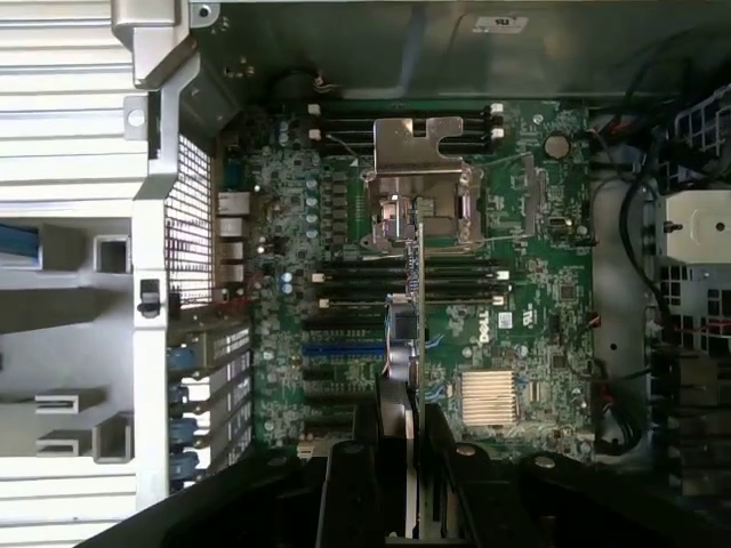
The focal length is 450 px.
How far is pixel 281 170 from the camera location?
1.225ft

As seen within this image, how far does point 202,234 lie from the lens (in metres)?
0.316

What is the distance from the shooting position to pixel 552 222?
0.358 m

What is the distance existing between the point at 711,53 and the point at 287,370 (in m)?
0.384

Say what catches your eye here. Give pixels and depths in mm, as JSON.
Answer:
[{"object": "gpu", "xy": [407, 343], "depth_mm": 147}]

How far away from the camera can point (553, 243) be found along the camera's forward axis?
37.1 centimetres

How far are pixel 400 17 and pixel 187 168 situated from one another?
0.160 m

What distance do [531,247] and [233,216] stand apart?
9.52 inches

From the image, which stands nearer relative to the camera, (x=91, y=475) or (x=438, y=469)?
(x=438, y=469)

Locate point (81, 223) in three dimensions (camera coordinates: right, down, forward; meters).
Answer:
(-0.249, -0.049, 0.391)

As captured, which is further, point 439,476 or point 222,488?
point 439,476

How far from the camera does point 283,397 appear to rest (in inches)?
14.70

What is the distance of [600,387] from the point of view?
37.3 cm

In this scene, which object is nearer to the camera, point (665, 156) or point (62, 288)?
point (665, 156)

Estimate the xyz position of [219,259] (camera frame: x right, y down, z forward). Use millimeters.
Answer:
(-112, -15, 348)

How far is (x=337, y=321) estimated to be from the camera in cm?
36.7

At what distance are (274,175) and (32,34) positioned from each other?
0.258m

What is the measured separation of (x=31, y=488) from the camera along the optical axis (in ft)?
1.284
